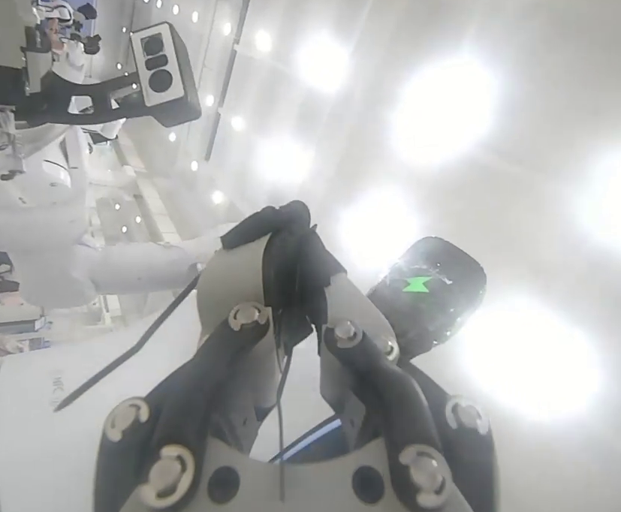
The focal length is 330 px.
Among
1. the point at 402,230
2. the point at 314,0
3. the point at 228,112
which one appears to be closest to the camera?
the point at 402,230

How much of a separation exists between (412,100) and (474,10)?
3.555 ft

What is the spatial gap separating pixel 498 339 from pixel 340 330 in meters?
4.359

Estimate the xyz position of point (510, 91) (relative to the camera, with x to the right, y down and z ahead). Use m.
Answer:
(2.143, -1.777, 3.581)

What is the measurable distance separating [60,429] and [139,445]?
299 mm

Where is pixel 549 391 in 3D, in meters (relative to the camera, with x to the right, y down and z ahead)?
(2.456, 1.387, 3.555)

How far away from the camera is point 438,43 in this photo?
3933 mm

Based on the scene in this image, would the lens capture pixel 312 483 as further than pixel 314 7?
No

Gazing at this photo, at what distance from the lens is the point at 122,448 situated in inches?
2.56

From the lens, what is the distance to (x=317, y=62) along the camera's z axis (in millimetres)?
4885

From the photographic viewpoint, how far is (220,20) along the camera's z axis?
19.547 ft

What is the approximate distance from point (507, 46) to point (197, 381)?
4674 millimetres

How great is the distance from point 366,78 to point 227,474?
5.084m

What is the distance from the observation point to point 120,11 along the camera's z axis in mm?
6310

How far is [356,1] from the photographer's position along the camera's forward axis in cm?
448.3

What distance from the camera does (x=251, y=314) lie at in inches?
3.76

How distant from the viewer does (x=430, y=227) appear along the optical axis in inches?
163.85

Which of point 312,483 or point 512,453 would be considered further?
point 512,453

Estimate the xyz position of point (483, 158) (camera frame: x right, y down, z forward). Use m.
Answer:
(1.937, -1.106, 3.777)

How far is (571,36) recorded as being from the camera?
3272 millimetres

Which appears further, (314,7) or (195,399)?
(314,7)

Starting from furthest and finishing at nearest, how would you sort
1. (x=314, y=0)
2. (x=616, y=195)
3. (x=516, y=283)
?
(x=314, y=0) → (x=516, y=283) → (x=616, y=195)

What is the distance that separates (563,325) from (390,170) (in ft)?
8.333
